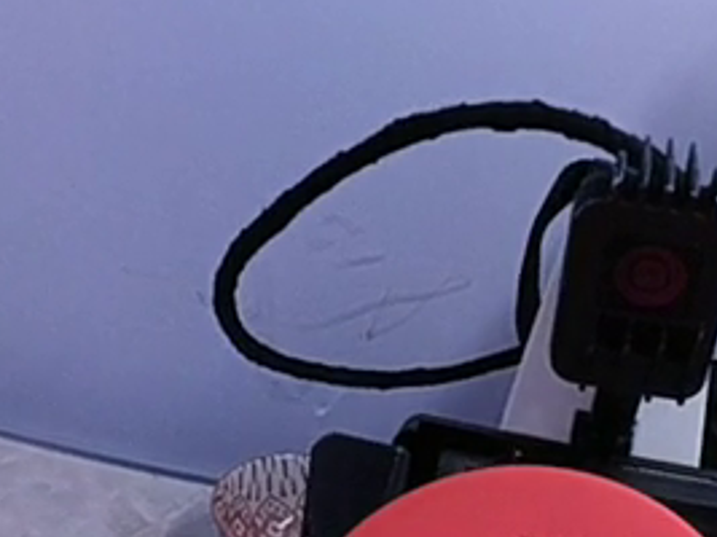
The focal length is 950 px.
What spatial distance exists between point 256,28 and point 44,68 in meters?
0.161

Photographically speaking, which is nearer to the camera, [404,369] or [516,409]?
[516,409]

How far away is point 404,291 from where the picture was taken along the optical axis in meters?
0.670

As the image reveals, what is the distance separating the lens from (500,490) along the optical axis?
3.90 inches

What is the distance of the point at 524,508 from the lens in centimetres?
9.7

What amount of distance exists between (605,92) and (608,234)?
0.450 m

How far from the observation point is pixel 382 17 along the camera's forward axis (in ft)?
1.988

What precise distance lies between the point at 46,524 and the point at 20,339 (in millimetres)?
193

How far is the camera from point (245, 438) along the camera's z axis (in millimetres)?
724

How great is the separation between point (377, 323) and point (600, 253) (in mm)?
497

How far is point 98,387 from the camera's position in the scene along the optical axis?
2.379 ft

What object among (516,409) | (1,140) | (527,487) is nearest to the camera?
(527,487)

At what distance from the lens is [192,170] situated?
2.157 ft

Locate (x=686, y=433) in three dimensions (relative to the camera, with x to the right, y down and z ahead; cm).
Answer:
(8.1, 4.2, 22.5)

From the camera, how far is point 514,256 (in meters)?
0.652

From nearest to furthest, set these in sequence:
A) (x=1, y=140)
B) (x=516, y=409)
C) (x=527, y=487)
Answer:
(x=527, y=487) → (x=516, y=409) → (x=1, y=140)

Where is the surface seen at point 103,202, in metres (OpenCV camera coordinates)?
(-0.186, -0.045, 0.673)

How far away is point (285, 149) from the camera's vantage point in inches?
25.34

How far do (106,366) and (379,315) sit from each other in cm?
21.9

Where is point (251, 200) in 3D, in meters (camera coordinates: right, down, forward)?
(-0.075, -0.047, 0.659)

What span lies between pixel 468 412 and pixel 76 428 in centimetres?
31.3

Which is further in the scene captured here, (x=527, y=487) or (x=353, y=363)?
(x=353, y=363)
